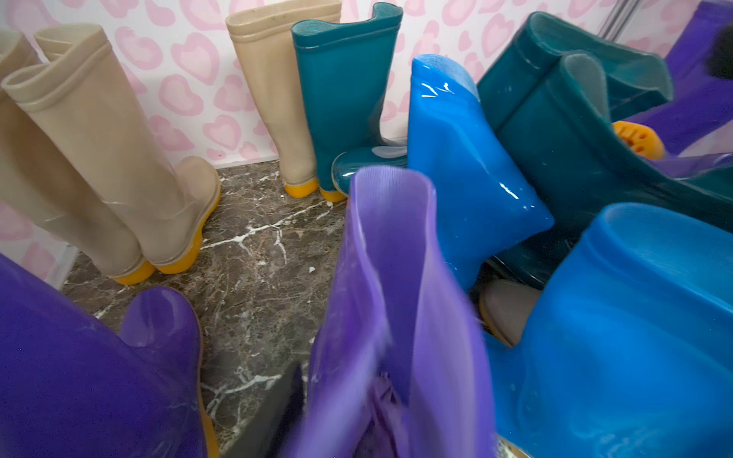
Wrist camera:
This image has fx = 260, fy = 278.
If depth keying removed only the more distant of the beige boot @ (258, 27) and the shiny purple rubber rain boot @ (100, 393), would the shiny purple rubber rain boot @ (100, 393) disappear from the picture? no
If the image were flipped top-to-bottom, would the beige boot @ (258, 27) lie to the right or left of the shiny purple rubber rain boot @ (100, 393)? right
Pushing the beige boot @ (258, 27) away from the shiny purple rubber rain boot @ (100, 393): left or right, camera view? right
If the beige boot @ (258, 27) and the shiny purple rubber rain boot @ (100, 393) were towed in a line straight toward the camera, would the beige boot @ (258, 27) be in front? no
